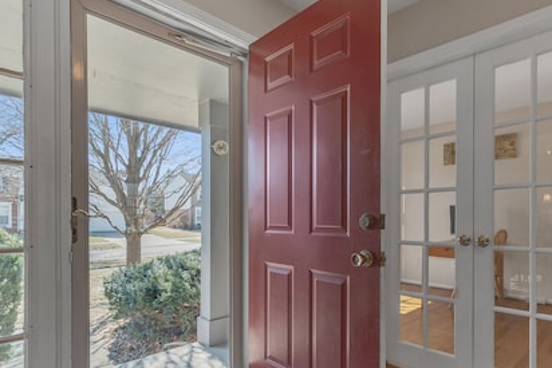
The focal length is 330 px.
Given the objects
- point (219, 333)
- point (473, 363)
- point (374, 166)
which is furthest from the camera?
point (219, 333)

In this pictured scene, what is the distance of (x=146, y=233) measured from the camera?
1.94m

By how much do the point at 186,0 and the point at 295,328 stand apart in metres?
1.74

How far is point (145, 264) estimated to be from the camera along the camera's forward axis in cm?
194

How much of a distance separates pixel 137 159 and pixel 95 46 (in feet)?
1.84

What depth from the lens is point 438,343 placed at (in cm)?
187

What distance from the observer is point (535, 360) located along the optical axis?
149cm

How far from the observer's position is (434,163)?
1.99 meters

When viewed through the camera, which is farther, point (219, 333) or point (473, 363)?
point (219, 333)

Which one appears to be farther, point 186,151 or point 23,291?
point 186,151

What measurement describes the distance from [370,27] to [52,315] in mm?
1693

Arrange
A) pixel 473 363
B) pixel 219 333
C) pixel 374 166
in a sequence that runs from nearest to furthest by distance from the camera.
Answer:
pixel 374 166 < pixel 473 363 < pixel 219 333

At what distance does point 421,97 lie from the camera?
2106mm

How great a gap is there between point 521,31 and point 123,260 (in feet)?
8.01

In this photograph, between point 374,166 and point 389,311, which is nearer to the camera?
point 374,166

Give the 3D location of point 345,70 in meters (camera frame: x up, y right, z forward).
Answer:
(0.48, 0.31, 1.44)

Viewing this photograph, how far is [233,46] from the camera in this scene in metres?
2.07

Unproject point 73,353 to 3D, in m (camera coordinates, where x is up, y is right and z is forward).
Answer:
(-0.76, -0.88, 1.46)

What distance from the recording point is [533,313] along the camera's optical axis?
1.52 m

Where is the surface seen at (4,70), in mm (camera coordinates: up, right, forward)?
(400, -977, 1374)

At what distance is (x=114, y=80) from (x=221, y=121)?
1.91ft

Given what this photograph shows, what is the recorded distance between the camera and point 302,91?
1658 mm

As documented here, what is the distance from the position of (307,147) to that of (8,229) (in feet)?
4.04
